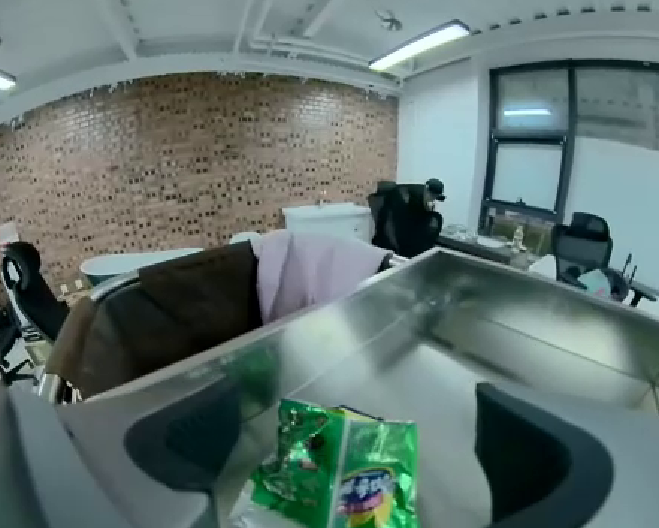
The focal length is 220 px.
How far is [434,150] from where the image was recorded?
2.590 m

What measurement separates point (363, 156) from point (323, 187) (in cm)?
76.4

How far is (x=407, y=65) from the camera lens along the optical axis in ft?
7.715

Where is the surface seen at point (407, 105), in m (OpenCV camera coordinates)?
(1.066, -2.306, 2.780)

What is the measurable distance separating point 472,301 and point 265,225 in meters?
2.987

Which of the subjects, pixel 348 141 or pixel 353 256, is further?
pixel 348 141

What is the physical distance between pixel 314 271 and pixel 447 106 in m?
3.045

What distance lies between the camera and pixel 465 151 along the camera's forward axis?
221.1 cm

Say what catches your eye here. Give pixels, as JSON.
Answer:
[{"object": "green snack packet", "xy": [335, 495]}]

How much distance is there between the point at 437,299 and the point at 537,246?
2.722 meters

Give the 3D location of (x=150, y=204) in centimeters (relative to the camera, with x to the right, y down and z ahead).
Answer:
(-211.3, -70.6, 230.0)

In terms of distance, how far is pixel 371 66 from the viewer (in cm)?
200.6

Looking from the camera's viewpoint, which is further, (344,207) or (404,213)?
(344,207)

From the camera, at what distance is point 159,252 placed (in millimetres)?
2524

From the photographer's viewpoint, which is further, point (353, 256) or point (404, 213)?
point (404, 213)

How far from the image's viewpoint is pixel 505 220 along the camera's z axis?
2.230 metres

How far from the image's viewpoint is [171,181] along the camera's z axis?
232.3 centimetres

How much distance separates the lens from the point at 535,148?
1714mm
